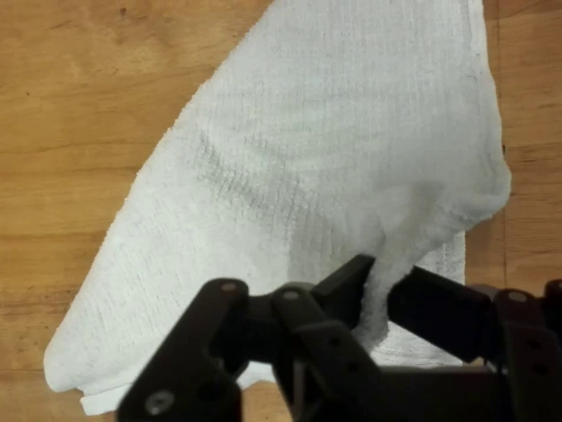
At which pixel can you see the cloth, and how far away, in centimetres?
(x=294, y=152), 25 centimetres
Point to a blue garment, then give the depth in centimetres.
This photo doesn't show any blue garment.
